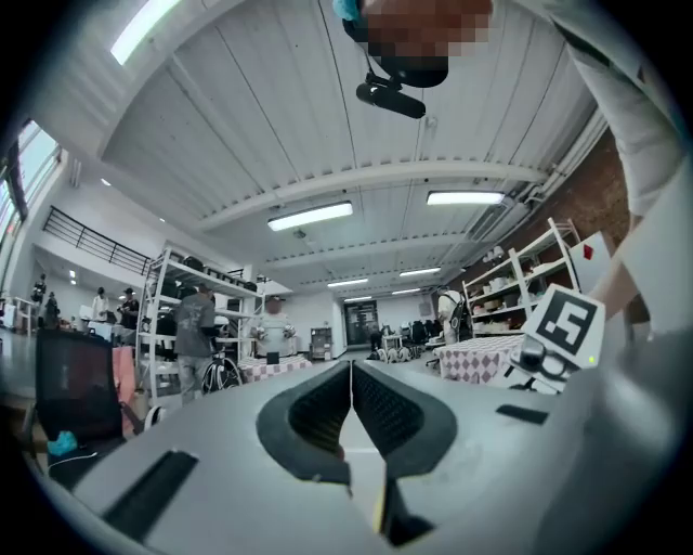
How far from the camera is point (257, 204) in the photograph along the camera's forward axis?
1921mm

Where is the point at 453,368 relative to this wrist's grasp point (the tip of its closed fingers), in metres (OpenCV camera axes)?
(0.937, 0.755, 1.121)

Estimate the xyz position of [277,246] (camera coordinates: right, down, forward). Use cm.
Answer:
(-156.3, -71.5, 336.2)

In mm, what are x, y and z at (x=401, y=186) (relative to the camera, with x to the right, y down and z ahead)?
(748, -1333, 2113)

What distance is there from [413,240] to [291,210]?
2.634 metres

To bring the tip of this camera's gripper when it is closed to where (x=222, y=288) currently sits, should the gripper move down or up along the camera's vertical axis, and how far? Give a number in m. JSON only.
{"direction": "down", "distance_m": 0.111}

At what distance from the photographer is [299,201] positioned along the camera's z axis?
222.5 cm

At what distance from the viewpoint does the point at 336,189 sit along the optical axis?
1.870 metres

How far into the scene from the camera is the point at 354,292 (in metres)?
5.443

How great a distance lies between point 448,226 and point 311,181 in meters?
2.905

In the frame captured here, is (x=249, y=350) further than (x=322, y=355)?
No

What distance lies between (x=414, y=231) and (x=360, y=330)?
3.816 metres

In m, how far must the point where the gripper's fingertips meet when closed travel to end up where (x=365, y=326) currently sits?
5.776

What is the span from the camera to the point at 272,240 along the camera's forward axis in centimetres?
309.0

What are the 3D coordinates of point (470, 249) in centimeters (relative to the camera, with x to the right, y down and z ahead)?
(339.8, -82.7, 393.0)

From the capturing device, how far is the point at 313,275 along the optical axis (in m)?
5.022

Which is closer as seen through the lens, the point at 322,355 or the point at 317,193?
the point at 317,193

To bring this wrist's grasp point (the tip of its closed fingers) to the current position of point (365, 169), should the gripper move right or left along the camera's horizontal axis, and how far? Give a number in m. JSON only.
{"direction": "right", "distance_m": 0.189}

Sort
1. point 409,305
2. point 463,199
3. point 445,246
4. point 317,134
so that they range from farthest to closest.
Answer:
point 409,305, point 445,246, point 463,199, point 317,134

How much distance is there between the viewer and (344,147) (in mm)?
1512

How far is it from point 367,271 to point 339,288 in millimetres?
1113

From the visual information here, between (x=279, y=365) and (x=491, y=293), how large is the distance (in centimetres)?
412.3

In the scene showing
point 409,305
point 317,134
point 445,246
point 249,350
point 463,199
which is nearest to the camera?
point 317,134

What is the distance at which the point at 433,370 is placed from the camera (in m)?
3.053

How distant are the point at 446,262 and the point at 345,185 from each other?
424.9cm

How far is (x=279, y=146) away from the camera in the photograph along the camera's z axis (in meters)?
1.392

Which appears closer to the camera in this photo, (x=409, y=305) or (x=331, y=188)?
(x=331, y=188)
